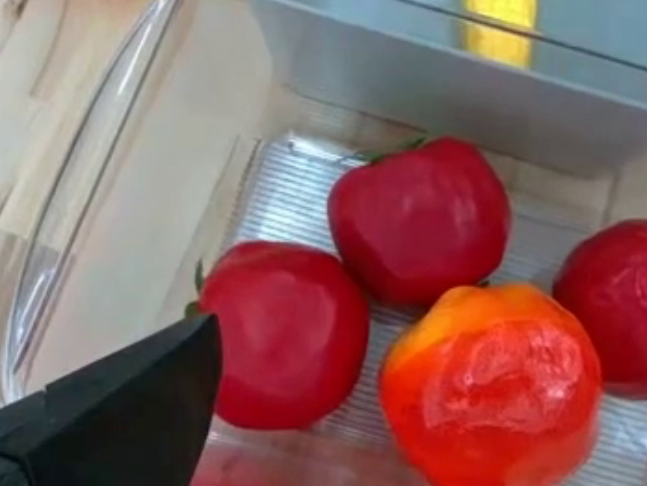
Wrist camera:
Report the depth value at the surface at (467, 300). Roughly is fine.
19 cm
quick check: the surface at (458, 330) or the surface at (80, 82) closer to cam?
The surface at (458, 330)
What distance separates the surface at (415, 283) from the camera? Roughly is fine.
21 cm
Would you say the surface at (551, 218) sits under 10 cm away from the camera?
No
